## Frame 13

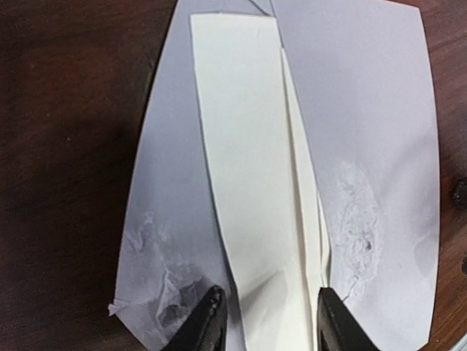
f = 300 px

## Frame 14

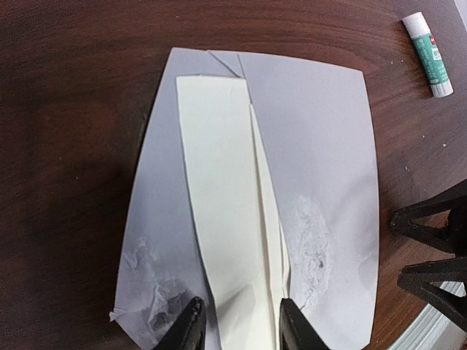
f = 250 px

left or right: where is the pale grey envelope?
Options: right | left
right

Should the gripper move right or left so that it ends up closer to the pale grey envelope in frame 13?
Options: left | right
right

